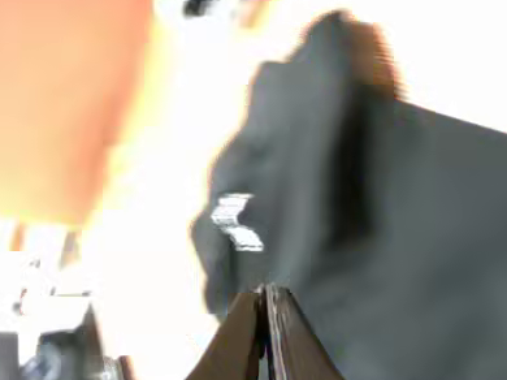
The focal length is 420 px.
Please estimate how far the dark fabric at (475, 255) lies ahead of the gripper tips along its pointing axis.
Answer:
5.8 centimetres
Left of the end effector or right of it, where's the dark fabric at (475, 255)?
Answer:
Right
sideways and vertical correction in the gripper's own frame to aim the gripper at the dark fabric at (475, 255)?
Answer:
8.0 centimetres right, then 3.2 centimetres down
